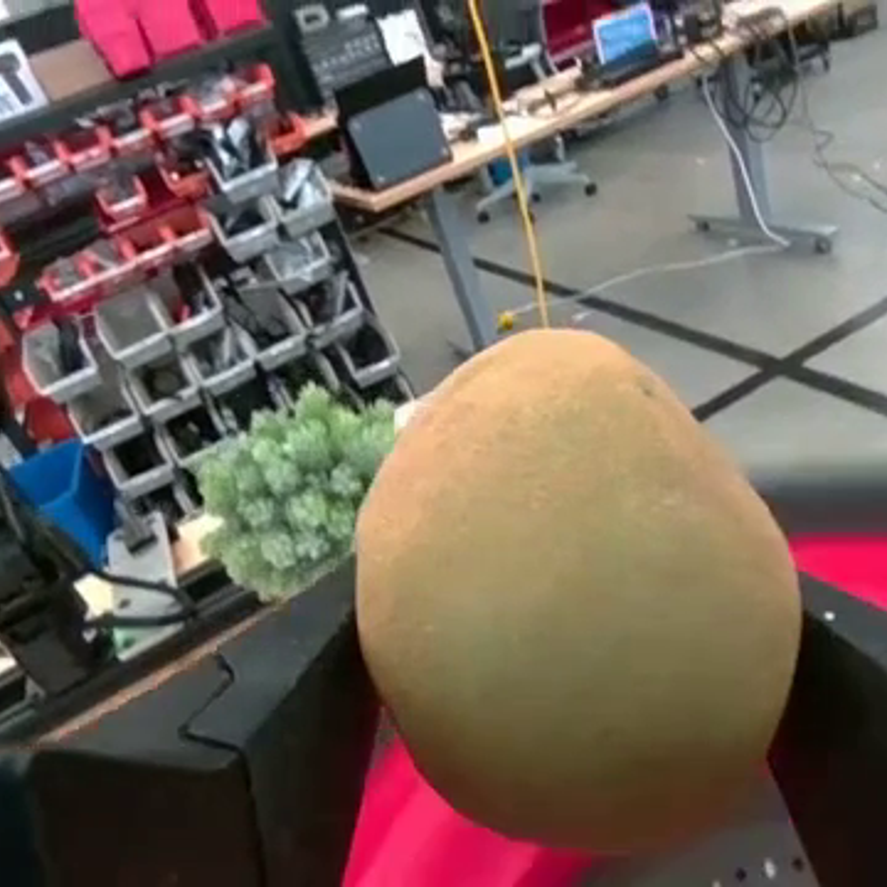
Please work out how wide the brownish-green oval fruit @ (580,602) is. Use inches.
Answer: 1.6
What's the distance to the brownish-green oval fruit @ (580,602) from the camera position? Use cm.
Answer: 7.0
